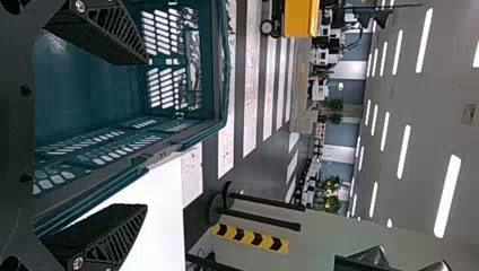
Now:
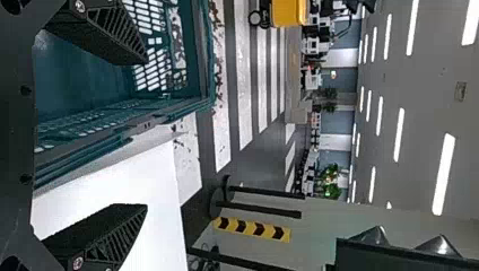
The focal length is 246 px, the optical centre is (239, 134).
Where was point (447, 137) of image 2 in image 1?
[453, 158]
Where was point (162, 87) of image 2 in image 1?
[176, 106]
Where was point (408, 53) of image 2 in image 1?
[417, 70]
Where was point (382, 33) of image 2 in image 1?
[392, 48]
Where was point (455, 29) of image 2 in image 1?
[468, 51]
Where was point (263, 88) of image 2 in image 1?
[270, 96]
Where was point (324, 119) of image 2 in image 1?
[329, 130]
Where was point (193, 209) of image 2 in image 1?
[193, 214]
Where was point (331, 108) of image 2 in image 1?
[337, 120]
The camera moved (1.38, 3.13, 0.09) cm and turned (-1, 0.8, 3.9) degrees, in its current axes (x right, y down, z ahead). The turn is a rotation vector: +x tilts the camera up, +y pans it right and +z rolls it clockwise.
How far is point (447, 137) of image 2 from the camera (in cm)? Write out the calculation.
Same point in image 1: (453, 158)
Lens distortion: small
Without the rotation = (453, 158) rotated by (1, -0.8, -3.9) degrees = (448, 139)
Parallax in y = 139 - 137 = 2 px, too small to triangulate
Estimated depth ≈ 333.3 cm
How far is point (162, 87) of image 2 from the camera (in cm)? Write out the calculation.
Same point in image 1: (176, 106)
Lens distortion: small
Without the rotation = (176, 106) rotated by (1, -0.8, -3.9) degrees = (170, 106)
Parallax in y = 106 - 87 = 19 px
Pixels from centre = 106 - 134 = -28 px
Depth = (focal length * move down - pixels from centre * move ahead) / parallax = (246 * 3.13 - (-28) * 0.09) / 19 = (769.98 - (-2.52)) / 19 = 772.5 / 19 = 40.7 cm
